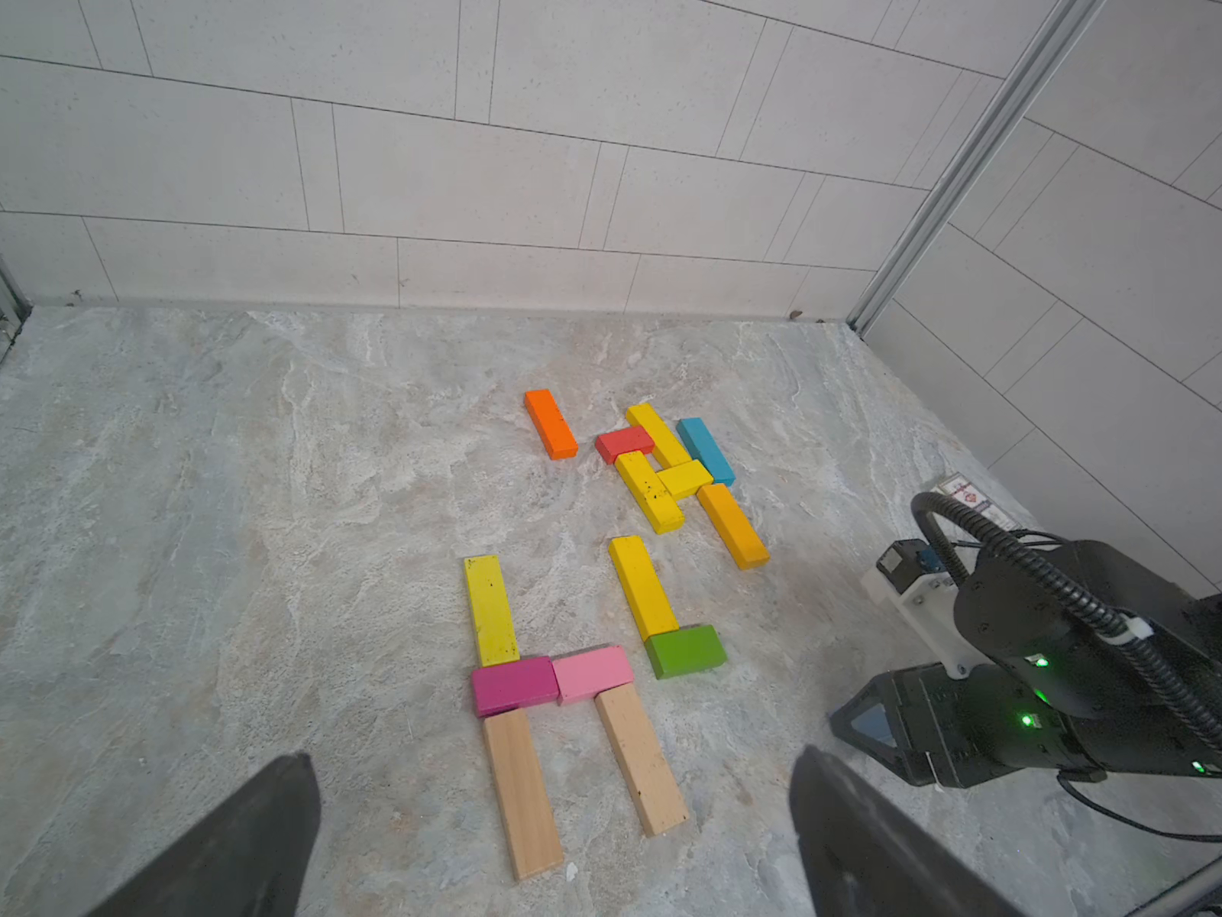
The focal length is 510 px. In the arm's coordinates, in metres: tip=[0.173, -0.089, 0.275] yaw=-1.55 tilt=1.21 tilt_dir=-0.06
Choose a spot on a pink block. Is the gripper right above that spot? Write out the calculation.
Pink block: at (596, 670)
Spot straight below the gripper: (459, 906)
Gap right in the picture ≈ 0.084 m
Gap up in the picture ≈ 0.132 m
Picture right, in the arm's axes = (cos(yaw), sin(yaw)) = (cos(-1.55), sin(-1.55)) = (0.021, -1.000)
Picture up, in the arm's axes = (-sin(yaw), cos(yaw)) = (1.000, 0.021)
Move = gap right × picture right + gap up × picture up = 0.084 × (0.021, -1.000) + 0.132 × (1.000, 0.021) = (0.134, -0.081) m
Target = tip + move = (0.173, -0.089) + (0.134, -0.081) = (0.307, -0.170) m
Distance to move = √(0.134² + (-0.081)²) = 0.157 m
Lined up (within 0.02 m)? 0.157 ≥ 0.02, so no
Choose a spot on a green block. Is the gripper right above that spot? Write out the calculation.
Green block: at (687, 651)
Spot straight below the gripper: (459, 906)
Gap right in the picture ≈ 0.161 m
Gap up in the picture ≈ 0.153 m
Picture right, in the arm's axes = (cos(yaw), sin(yaw)) = (cos(-1.55), sin(-1.55)) = (0.021, -1.000)
Picture up, in the arm's axes = (-sin(yaw), cos(yaw)) = (1.000, 0.021)
Move = gap right × picture right + gap up × picture up = 0.161 × (0.021, -1.000) + 0.153 × (1.000, 0.021) = (0.156, -0.158) m
Target = tip + move = (0.173, -0.089) + (0.156, -0.158) = (0.329, -0.247) m
Distance to move = √(0.156² + (-0.158)²) = 0.222 m
Lined up (within 0.02 m)? 0.222 ≥ 0.02, so no
